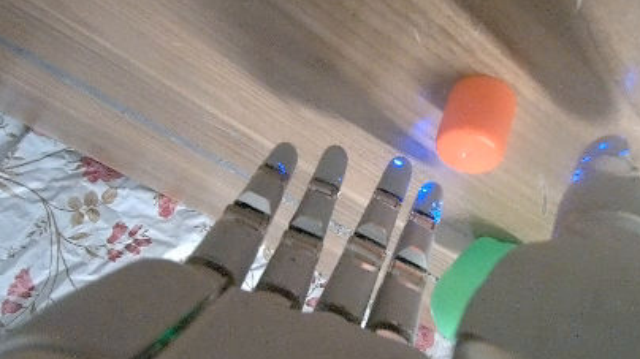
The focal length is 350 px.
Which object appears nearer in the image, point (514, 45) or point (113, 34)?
point (514, 45)

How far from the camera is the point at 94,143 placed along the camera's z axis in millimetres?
464

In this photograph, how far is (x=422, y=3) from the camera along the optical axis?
12.6 cm

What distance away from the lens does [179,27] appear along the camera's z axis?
0.20m

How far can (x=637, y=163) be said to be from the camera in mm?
132

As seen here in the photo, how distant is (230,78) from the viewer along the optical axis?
21.8 cm

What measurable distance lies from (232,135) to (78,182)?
1.276ft

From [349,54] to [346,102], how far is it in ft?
0.10

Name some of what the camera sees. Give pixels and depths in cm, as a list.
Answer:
- orange cap (474, 124): 12.7 cm

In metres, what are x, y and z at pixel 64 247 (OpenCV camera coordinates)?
(-0.347, 0.091, 0.524)

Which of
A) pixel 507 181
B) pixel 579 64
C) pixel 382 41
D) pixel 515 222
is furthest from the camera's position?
pixel 515 222

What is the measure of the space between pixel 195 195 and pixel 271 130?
0.27 metres

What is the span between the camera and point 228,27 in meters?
0.18

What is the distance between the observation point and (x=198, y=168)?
1.251 feet

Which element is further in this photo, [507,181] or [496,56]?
[507,181]

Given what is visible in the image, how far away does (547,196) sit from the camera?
173 mm

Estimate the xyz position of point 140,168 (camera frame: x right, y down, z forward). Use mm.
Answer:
(-222, -8, 481)

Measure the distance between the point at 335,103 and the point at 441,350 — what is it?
0.58 meters
